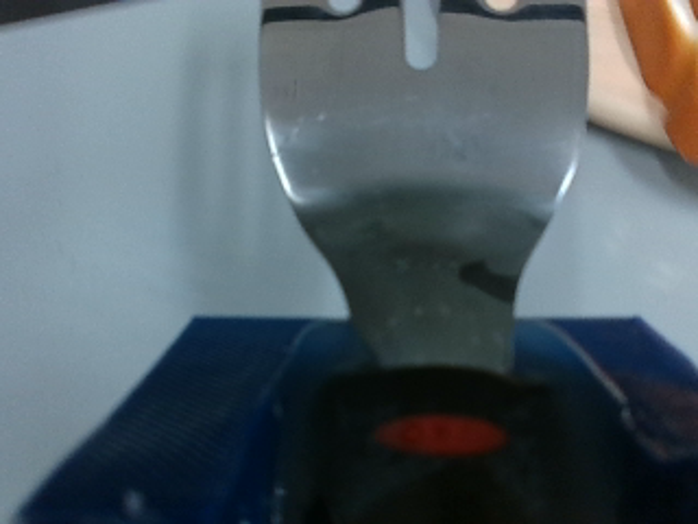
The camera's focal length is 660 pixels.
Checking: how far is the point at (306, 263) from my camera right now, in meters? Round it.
roughly 0.18 meters
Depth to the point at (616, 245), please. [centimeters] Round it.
roughly 19 centimeters
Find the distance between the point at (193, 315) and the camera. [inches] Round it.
roughly 7 inches
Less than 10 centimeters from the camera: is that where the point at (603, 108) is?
no
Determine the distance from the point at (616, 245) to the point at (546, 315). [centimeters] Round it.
roughly 3 centimeters
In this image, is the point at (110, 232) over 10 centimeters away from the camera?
yes
